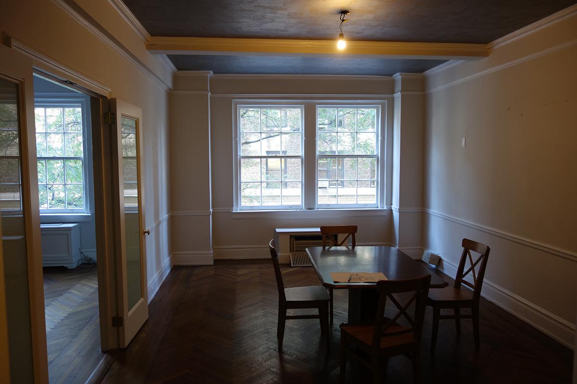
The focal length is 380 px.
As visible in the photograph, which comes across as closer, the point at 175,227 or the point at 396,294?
the point at 396,294

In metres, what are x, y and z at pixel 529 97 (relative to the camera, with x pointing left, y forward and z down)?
(-2.38, 3.74, -0.94)

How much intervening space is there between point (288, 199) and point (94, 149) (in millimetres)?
3583

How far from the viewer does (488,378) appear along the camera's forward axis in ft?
9.26

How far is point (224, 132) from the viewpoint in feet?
19.5

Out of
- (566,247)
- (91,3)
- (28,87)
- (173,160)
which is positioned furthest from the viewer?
(173,160)

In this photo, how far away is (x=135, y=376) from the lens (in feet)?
9.43

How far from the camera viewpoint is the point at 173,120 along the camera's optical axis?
5.64m

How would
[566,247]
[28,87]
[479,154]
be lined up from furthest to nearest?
[479,154]
[566,247]
[28,87]

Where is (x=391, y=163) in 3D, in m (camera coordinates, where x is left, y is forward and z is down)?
(-1.70, 6.28, -0.47)

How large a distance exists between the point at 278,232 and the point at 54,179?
11.8ft

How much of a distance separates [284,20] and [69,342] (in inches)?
139

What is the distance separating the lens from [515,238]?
3945 millimetres

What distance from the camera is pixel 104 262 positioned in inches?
124

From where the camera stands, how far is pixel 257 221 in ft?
20.0

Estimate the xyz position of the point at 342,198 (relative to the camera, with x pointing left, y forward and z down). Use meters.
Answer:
(-0.90, 6.33, 0.11)

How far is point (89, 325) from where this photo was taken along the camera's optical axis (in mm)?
3766

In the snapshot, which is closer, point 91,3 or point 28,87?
point 28,87

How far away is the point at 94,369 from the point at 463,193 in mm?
4449

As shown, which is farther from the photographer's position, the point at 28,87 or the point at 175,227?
the point at 175,227

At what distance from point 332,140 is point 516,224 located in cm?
306

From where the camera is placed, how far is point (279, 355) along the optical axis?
10.3ft

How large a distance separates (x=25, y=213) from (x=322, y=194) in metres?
4.81
